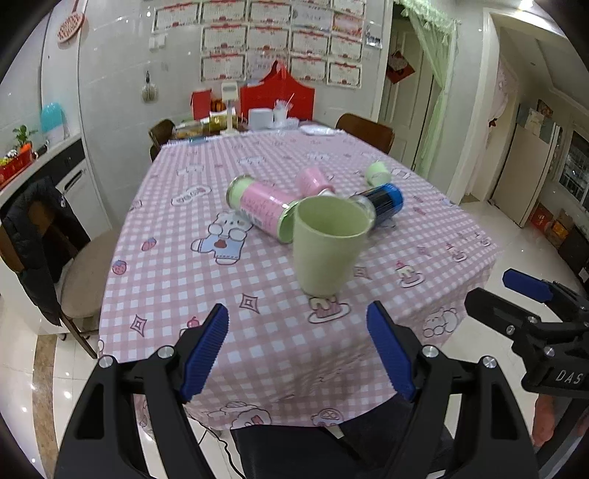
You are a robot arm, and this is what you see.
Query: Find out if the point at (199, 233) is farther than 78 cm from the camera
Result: No.
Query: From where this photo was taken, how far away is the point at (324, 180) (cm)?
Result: 41.5
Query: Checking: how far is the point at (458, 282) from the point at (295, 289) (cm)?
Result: 27.4
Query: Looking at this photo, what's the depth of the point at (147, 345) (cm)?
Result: 19.9
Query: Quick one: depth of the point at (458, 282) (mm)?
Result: 307
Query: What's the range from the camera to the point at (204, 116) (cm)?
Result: 102.2
